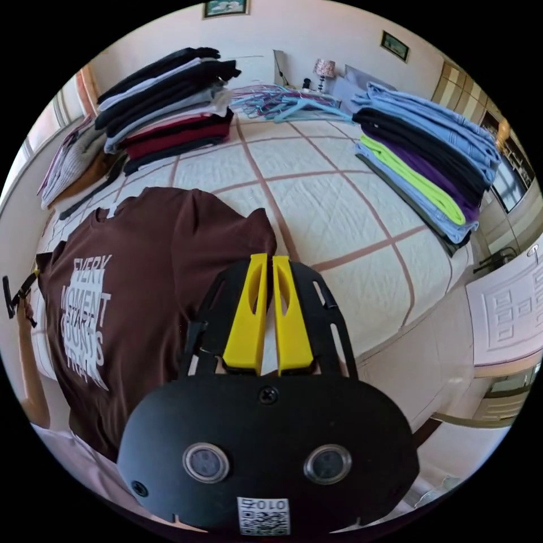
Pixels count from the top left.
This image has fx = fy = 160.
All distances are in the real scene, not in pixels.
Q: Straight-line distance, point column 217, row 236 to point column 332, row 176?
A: Looks like 0.265 meters.
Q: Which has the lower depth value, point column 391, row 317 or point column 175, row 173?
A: point column 391, row 317
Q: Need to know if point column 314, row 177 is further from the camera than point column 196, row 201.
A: yep
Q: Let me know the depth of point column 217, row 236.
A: I'd say 0.213 meters.
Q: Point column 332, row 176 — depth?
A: The depth is 0.282 meters.
